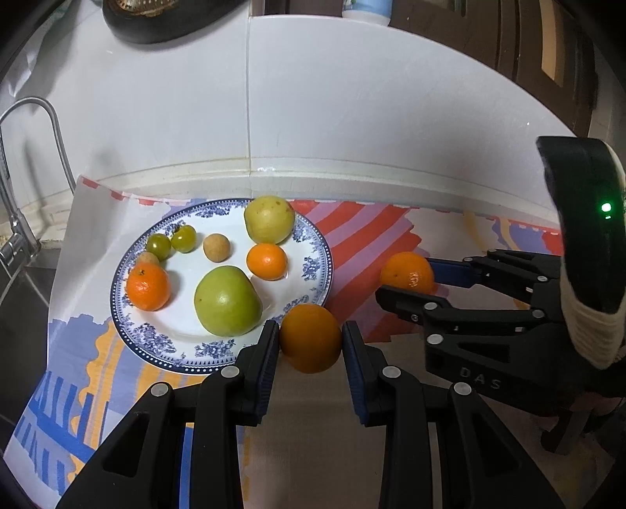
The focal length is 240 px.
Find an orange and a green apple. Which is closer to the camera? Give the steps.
Orange: pixel (309, 336), depth ≈ 10.5 cm
Green apple: pixel (227, 303), depth ≈ 14.2 cm
Depths: 10.5 < 14.2
Answer: orange
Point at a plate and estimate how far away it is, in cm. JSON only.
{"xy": [170, 338], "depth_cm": 15.3}
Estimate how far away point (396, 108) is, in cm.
22.7
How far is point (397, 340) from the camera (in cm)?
17.4
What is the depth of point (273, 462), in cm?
10.7
